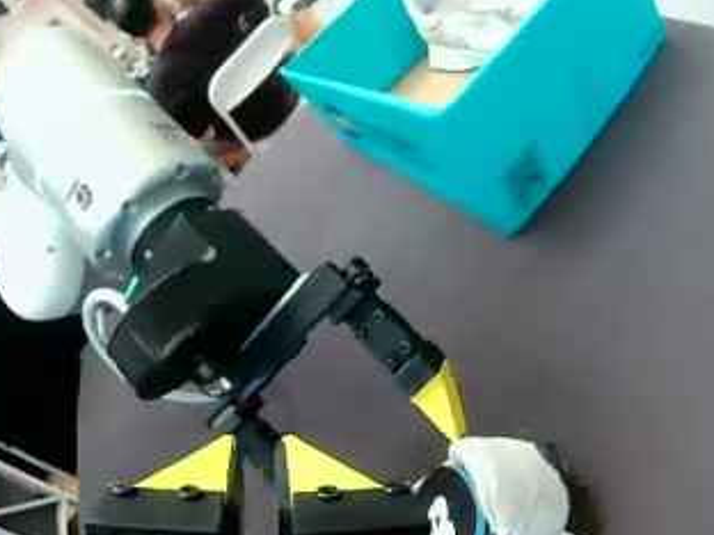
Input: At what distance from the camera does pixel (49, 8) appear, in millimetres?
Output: 4907 millimetres
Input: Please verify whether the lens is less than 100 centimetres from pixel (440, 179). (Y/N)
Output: Y
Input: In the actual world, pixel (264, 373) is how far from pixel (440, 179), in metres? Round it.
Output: 0.27 metres
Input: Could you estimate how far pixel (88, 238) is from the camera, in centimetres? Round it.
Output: 24 centimetres
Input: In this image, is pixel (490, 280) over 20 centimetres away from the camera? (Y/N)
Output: Y
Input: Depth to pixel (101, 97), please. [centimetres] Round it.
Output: 25 centimetres
